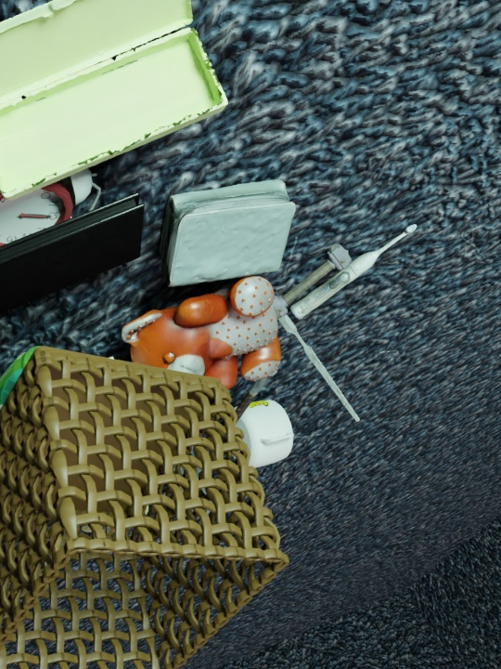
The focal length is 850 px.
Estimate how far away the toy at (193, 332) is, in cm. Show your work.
Edge pixels: (131, 360), (284, 305)
Real size: about 18.2 cm
Size in the image = sqrt((284 - 131)^2 + (360 - 305)^2) = 163 px
Distance = focal length * real size / size in the image = 850 * 18.2 / 163 = 94.9 cm
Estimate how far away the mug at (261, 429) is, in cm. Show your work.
Edge pixels: (256, 401), (276, 462)
Real size: about 9.4 cm
Size in the image = sqrt((276 - 256)^2 + (462 - 401)^2) = 64 px
Distance = focal length * real size / size in the image = 850 * 9.4 / 64 = 124.8 cm
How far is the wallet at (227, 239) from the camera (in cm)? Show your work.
Edge pixels: (161, 242), (291, 222)
Real size: about 13.2 cm
Size in the image = sqrt((291 - 161)^2 + (242 - 222)^2) = 132 px
Distance = focal length * real size / size in the image = 850 * 13.2 / 132 = 85.0 cm
